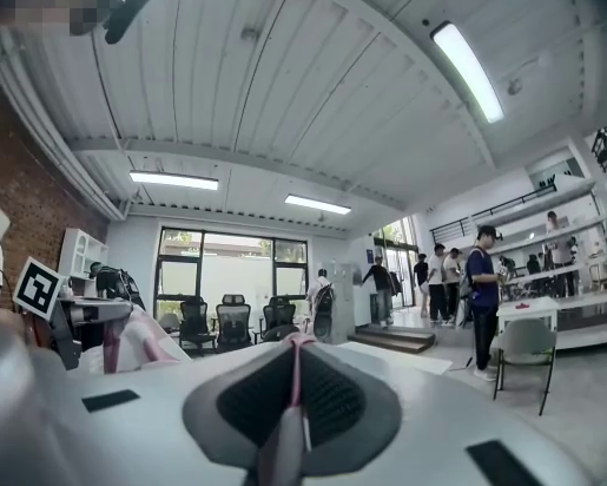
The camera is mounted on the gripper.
Operator: camera-to-spot at pixel <231, 189> minus camera-to-spot at pixel <411, 117>?
A: 9.4 feet B: 4.3 feet
Robot: B: 4.3 feet
Operator: Give me the depth of the spot at pixel <340, 182>.
A: 9.3 feet B: 5.2 feet
Robot: A: 9.3 feet
Operator: The spot at pixel <274, 234> and the spot at pixel <191, 247>: which is further from the camera?
A: the spot at pixel <191, 247> B: the spot at pixel <274, 234>
Robot: B: the spot at pixel <274, 234>
